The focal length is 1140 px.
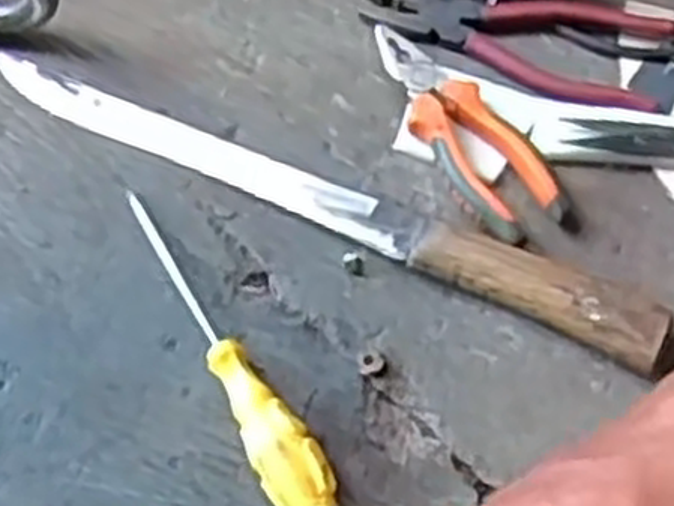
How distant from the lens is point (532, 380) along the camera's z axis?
620 mm

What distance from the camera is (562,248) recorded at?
2.155 ft

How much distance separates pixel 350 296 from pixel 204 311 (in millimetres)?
81

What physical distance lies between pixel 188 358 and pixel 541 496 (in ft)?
1.058

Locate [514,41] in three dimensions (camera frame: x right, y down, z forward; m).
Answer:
(0.113, -0.136, 0.722)

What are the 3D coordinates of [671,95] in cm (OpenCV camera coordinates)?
(21.1, -9.9, 71.2)

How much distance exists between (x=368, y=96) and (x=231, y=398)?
210mm

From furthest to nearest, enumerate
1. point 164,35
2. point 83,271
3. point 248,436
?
point 164,35, point 83,271, point 248,436

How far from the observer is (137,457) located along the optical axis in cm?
60.2

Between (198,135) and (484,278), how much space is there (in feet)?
0.634

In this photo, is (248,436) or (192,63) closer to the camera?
(248,436)

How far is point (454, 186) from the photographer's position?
0.658 metres

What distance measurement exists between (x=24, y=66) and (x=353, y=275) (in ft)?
0.823

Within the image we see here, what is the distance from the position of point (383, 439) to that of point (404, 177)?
157mm

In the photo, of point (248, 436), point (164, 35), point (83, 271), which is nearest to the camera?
point (248, 436)

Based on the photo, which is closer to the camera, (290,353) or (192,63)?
(290,353)

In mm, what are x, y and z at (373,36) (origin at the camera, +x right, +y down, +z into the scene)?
(23, -136, 710)

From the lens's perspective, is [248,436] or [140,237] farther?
[140,237]

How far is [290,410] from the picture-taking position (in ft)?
1.933

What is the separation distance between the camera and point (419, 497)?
1.955 feet

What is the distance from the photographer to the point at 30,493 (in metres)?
0.594

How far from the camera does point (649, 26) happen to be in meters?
0.707

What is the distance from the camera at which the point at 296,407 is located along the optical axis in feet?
2.019
